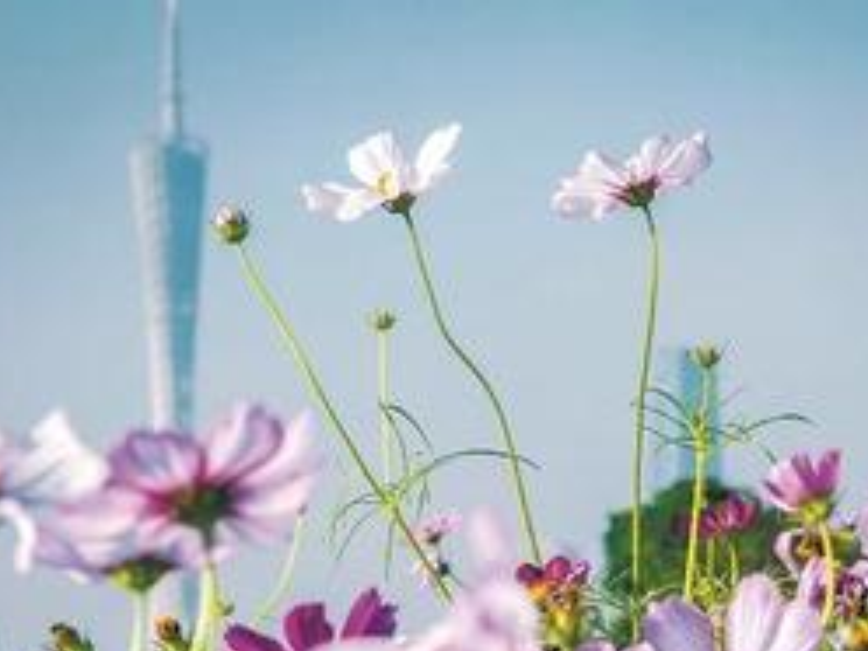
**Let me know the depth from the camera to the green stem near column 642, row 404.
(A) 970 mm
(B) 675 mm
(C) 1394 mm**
(C) 1394 mm

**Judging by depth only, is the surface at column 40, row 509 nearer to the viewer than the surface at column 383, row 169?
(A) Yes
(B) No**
(A) Yes

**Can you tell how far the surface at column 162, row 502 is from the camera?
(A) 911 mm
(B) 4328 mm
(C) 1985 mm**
(A) 911 mm

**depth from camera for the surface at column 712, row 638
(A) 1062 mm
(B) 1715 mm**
(A) 1062 mm

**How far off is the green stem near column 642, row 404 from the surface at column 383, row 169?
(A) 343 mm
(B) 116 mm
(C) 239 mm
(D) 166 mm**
(C) 239 mm

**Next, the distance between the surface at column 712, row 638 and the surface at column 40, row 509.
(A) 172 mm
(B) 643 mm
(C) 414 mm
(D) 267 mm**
(D) 267 mm

